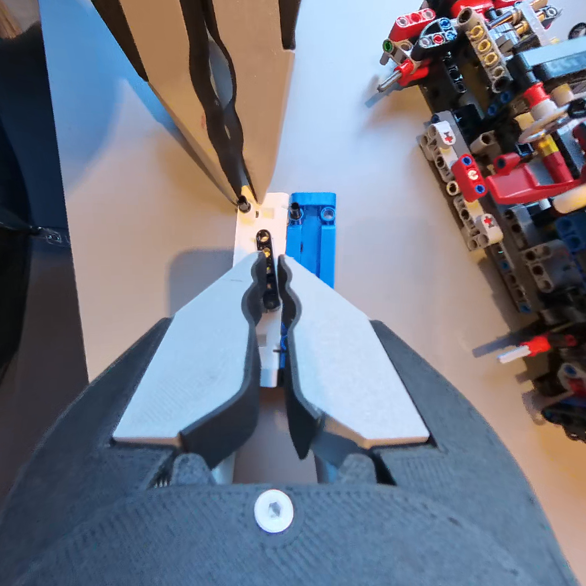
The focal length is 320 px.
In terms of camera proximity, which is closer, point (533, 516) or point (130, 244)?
point (533, 516)

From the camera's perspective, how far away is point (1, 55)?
0.864 feet

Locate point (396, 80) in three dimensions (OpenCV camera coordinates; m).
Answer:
(0.055, -0.115, 0.177)

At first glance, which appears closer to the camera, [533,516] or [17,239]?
[533,516]

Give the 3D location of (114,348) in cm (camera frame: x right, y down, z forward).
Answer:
(-8.7, 2.7, 15.1)

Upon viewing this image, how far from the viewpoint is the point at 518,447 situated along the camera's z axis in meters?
0.171

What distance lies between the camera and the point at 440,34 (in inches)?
6.77

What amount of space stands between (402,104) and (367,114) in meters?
0.023

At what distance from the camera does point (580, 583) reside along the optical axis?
0.163m

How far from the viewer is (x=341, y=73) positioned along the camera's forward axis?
0.641 ft

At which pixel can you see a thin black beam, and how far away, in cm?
(264,237), 16.2 cm

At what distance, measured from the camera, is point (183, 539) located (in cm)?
4.6

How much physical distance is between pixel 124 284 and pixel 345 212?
4.80 inches

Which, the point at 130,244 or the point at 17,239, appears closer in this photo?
the point at 130,244

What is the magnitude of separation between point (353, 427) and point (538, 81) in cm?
16.8

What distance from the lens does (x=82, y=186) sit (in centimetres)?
16.2

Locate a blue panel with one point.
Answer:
[313, 237]

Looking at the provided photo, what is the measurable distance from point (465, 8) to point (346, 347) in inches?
7.27

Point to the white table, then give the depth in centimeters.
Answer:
(401, 273), 17.8 centimeters

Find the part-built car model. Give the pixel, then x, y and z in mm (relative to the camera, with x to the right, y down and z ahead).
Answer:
(533, 195), at (107, -44, 152)

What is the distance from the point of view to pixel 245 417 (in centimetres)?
7.1
